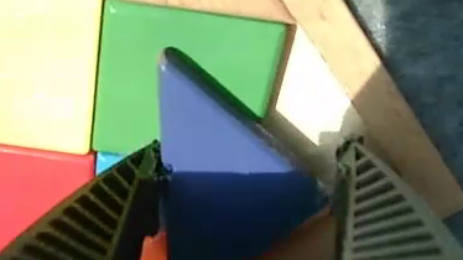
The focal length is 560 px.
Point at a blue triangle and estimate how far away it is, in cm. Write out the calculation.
Position in the image: (223, 191)
Edge pixels: (167, 179), (309, 173)
Size in the image = √((309 - 167)² + (179 - 173)²) = 142 px
Actual size ≈ 2.9 cm
Distance = focal length × actual size / size in the image = 560 × 2.9 / 142 = 11.4 cm
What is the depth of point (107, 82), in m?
0.114
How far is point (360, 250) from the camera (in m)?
0.090
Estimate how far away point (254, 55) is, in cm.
11.0
